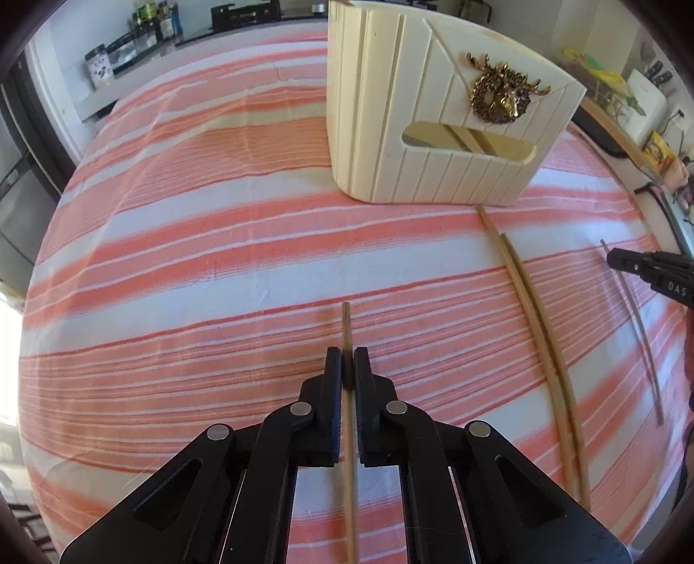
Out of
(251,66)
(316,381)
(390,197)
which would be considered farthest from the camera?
(251,66)

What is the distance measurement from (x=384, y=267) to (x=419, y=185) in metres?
0.06

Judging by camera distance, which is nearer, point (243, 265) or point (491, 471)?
point (491, 471)

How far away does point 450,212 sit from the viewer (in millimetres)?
173

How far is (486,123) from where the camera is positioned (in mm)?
111

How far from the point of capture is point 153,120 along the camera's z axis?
0.23 meters

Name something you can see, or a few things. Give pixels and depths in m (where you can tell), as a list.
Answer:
- cream ribbed utensil holder (403, 129): 0.120 m
- fridge (17, 186)

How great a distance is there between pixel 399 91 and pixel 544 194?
19.7 centimetres

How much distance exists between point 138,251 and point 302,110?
0.20m

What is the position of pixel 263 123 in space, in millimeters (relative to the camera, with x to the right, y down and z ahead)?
(-76, -154, 210)

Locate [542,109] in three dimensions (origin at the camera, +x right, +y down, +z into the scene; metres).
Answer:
(0.114, -0.102, 0.095)

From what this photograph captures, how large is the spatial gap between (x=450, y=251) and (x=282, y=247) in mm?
103

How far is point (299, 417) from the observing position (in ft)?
0.24

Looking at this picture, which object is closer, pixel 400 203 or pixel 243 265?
pixel 243 265

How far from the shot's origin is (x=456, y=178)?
15.3 cm

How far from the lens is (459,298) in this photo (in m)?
0.14

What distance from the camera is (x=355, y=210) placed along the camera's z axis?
0.17m

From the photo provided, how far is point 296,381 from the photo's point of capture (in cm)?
12.2
